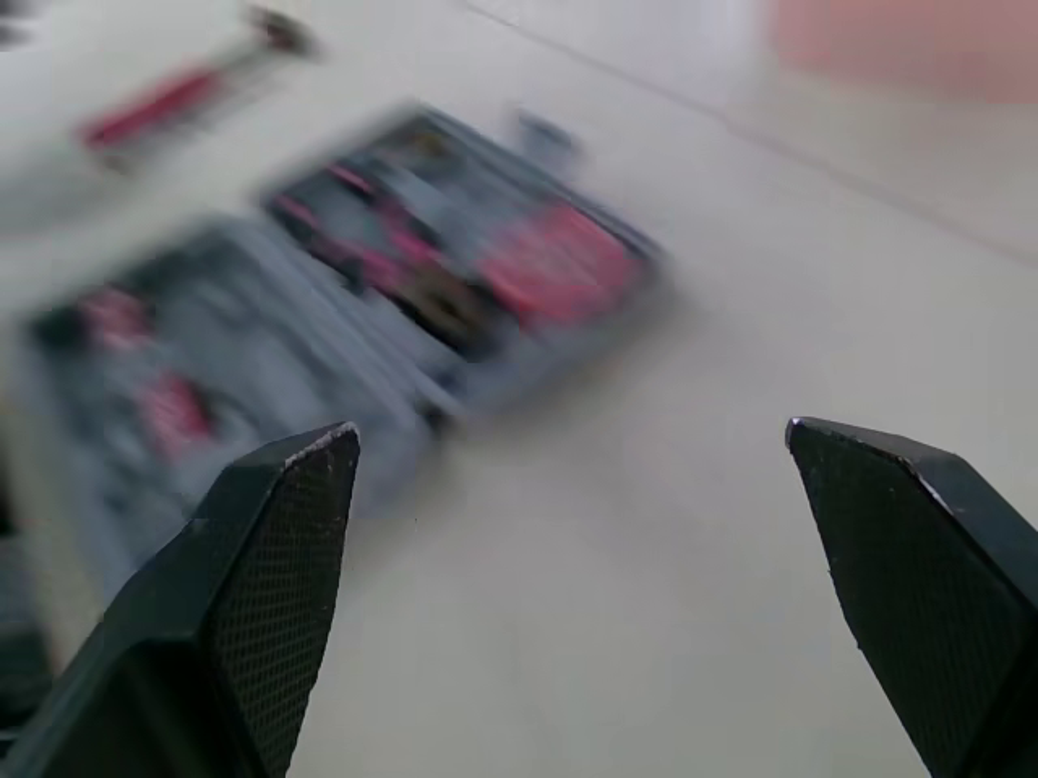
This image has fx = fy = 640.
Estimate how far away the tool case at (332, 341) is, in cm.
26.7
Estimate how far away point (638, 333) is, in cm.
25.3
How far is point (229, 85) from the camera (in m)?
0.436
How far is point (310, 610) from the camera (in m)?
0.077
